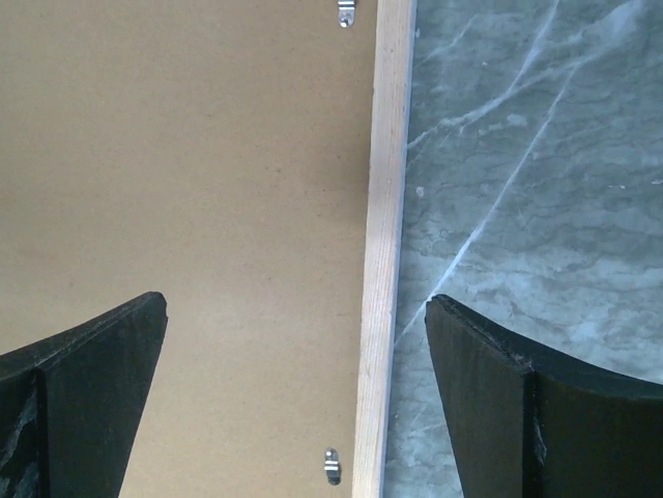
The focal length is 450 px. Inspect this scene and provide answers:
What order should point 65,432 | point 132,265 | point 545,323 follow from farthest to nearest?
point 132,265, point 545,323, point 65,432

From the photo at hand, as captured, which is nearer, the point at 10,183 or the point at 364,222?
the point at 364,222

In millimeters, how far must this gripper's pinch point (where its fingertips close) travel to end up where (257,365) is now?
134

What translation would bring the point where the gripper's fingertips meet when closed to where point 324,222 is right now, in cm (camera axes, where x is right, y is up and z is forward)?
(0.8, 3.2, 9.4)

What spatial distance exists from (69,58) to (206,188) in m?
0.11

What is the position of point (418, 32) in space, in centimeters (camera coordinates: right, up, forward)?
(4.1, 10.3, 21.5)

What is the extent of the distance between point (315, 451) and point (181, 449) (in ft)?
0.29

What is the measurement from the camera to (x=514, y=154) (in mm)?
215

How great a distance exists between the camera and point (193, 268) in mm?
265

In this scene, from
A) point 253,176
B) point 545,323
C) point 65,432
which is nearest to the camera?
point 65,432

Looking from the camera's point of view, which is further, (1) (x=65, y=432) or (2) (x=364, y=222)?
(2) (x=364, y=222)

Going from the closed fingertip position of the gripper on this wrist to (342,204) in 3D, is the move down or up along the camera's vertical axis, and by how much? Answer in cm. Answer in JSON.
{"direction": "up", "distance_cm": 4.1}

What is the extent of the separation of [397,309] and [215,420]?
136 mm

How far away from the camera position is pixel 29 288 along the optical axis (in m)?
0.29

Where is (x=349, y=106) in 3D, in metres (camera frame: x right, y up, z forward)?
(0.009, 0.072, 0.227)

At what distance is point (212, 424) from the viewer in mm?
279

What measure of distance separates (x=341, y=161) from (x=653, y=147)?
0.14m

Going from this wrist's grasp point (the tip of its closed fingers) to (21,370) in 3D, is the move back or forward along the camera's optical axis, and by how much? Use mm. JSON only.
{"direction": "back", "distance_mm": 70}

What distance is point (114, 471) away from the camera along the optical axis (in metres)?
0.11

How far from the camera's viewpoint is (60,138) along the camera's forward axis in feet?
0.88

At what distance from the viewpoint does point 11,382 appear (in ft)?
0.24

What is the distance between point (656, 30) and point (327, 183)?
0.16 metres

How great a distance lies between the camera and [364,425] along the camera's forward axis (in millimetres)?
256

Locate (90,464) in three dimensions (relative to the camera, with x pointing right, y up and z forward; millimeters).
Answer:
(-54, -48, 97)

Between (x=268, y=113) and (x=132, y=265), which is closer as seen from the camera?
(x=268, y=113)

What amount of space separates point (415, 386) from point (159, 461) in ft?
0.58

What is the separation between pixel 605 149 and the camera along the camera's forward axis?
20.6 centimetres
